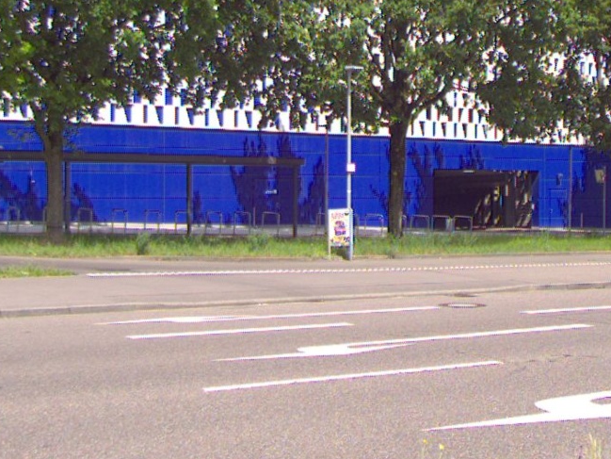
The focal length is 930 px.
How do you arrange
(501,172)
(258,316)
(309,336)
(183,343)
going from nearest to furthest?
(183,343)
(309,336)
(258,316)
(501,172)

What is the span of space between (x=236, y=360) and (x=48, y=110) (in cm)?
1618

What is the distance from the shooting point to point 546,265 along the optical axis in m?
21.4

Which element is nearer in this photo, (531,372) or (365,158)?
(531,372)

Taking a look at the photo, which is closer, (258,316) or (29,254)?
(258,316)

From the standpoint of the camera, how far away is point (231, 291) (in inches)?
617

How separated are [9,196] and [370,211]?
17412 millimetres

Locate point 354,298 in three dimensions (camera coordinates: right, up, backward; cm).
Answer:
(81, -110, -1551)

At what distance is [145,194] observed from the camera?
128 feet

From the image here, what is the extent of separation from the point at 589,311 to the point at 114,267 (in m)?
9.83

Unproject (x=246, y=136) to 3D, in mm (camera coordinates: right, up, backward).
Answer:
(-2643, 4025, -41477)

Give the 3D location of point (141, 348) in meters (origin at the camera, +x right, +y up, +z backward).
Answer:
(-1.64, -1.14, -9.31)

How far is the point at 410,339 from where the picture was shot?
10.2 meters

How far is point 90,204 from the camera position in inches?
1483

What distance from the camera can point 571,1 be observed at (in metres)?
27.4

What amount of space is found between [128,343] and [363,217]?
35.8 meters

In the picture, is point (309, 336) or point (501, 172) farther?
point (501, 172)

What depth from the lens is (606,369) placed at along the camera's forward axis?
315 inches

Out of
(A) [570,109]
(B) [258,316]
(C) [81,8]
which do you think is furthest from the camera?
(A) [570,109]

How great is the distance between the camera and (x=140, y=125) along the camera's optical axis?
3881cm

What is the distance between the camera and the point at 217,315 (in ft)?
42.0

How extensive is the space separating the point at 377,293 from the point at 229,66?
39.7ft

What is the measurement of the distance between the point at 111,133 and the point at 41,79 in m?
14.8
